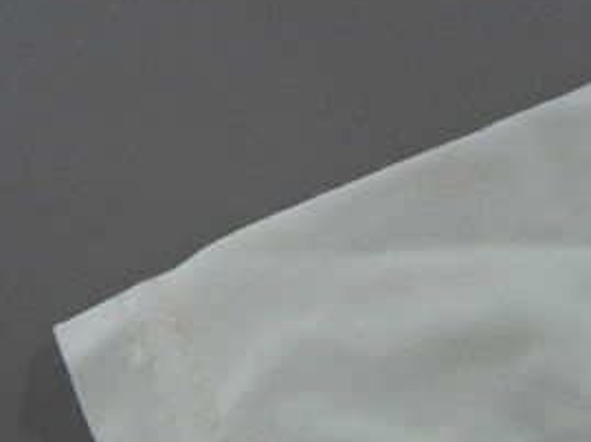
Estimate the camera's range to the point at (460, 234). 17.6 cm
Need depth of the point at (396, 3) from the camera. 19.4 cm
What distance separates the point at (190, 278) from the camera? 17.2 cm
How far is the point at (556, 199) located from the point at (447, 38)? 3.8 cm
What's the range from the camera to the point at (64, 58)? 19.0 cm
